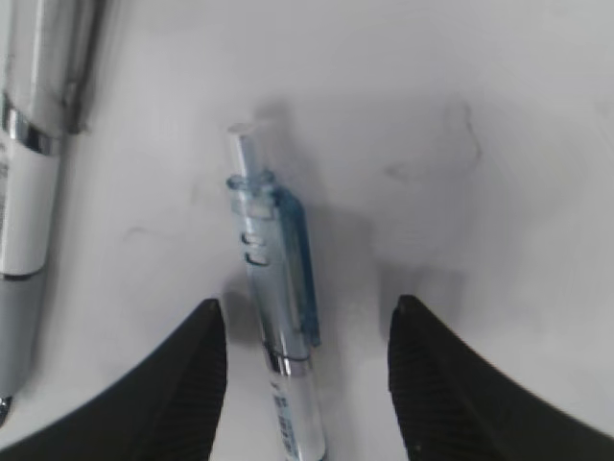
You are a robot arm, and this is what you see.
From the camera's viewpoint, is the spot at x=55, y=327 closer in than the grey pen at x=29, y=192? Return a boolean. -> False
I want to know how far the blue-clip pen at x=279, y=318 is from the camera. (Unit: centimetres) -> The blue-clip pen at x=279, y=318 appears at a camera distance of 11.3 centimetres.
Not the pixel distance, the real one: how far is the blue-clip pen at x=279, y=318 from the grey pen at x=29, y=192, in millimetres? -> A string stretched from the blue-clip pen at x=279, y=318 to the grey pen at x=29, y=192 would measure 61 millimetres.
